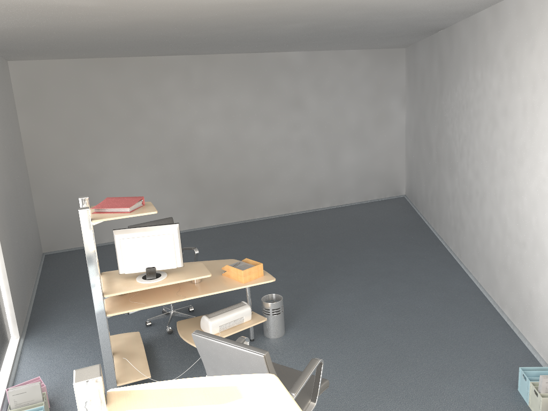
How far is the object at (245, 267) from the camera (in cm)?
419.2
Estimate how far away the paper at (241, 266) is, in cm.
419.7
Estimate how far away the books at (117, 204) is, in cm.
373.1
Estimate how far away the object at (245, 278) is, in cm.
420.5
